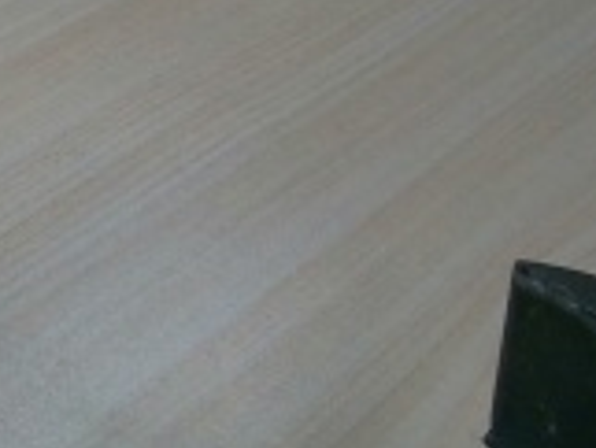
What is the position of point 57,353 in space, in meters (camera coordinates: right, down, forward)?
(-0.042, 0.023, 0.135)

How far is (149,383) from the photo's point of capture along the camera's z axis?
0.136 meters

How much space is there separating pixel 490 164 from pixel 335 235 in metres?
0.041

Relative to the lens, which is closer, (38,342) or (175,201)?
(38,342)

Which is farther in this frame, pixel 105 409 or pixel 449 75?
pixel 449 75

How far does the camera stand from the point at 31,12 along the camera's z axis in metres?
0.182

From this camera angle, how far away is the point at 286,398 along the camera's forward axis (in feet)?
0.460

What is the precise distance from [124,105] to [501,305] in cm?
8.6

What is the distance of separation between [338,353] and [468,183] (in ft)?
0.169

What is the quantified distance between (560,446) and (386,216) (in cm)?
8.3

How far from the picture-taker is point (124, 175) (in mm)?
160

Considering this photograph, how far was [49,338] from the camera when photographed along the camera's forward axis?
13.6 centimetres

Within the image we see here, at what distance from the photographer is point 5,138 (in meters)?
0.159

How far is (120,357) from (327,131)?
7.0cm

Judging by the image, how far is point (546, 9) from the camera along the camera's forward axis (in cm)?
21.7

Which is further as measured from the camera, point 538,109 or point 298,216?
point 538,109

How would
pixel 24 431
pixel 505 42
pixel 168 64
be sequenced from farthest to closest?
pixel 505 42, pixel 168 64, pixel 24 431

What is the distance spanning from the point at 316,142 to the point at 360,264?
0.031 meters

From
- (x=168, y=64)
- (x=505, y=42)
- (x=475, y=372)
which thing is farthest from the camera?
(x=505, y=42)

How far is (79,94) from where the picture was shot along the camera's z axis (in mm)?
171

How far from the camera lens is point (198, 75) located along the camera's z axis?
0.181 m

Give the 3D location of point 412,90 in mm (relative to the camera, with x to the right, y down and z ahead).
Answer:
(24, -30, 191)

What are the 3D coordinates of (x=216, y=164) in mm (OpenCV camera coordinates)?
(-17, -12, 167)
